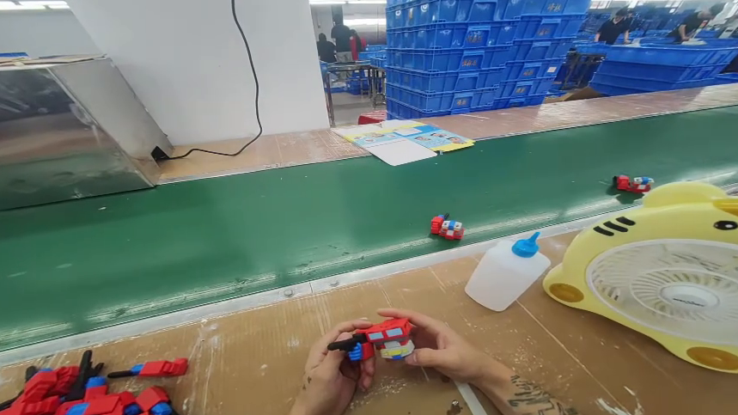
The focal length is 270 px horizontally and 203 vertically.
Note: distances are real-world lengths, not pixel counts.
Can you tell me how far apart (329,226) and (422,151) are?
1.614 ft

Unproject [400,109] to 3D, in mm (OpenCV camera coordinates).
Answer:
(187, -767, 1638)

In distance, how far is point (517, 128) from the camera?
124.4 centimetres

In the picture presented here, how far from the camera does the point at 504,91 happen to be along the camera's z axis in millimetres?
1478

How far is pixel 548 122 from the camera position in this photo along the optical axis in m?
1.289

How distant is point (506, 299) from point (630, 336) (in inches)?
7.48

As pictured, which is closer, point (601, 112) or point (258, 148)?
point (258, 148)

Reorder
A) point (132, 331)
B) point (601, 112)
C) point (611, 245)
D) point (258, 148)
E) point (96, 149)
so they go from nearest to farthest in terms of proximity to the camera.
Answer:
point (611, 245) → point (132, 331) → point (96, 149) → point (258, 148) → point (601, 112)

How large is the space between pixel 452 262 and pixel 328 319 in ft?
0.865

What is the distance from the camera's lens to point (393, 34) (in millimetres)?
1482

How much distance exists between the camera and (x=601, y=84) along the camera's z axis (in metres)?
2.120

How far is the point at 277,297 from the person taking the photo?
455mm

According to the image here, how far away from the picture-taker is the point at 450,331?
1.055ft

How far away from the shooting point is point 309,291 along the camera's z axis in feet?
1.528

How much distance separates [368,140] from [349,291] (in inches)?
32.98

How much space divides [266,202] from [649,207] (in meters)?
0.838

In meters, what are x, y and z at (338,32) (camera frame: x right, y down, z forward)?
(-0.578, -4.379, 5.320)

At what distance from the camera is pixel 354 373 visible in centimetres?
33.0

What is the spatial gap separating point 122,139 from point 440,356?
0.996 meters

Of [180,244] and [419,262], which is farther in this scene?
[180,244]

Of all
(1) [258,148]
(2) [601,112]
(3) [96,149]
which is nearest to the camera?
(3) [96,149]

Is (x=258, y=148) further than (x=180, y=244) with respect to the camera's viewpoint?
Yes

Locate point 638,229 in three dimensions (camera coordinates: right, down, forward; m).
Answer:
(0.313, 0.035, 0.311)
